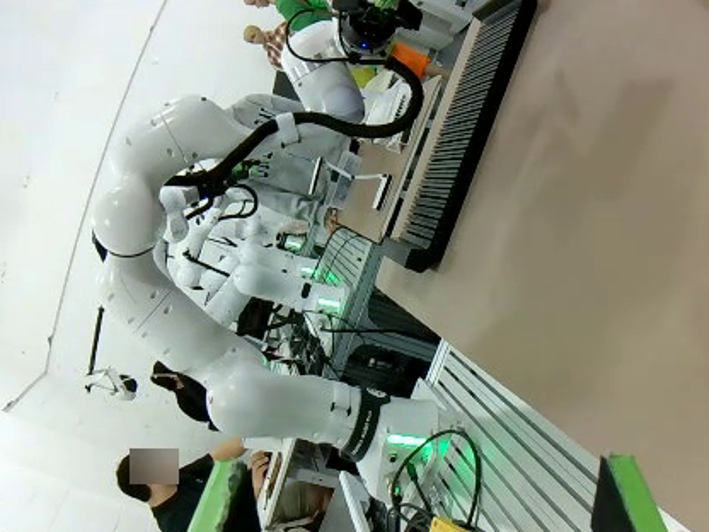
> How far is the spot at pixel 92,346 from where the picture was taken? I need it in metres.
approx. 4.72 m
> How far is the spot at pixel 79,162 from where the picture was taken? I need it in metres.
approx. 4.90 m
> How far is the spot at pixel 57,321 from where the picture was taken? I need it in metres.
approx. 5.11 m
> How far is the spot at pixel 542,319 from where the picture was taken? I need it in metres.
approx. 0.55 m
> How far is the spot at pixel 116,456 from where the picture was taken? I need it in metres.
approx. 4.34 m
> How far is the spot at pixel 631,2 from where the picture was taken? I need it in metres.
approx. 0.57 m
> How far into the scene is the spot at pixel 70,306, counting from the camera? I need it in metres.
approx. 5.12 m
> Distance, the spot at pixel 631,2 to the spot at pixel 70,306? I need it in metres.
approx. 5.41 m
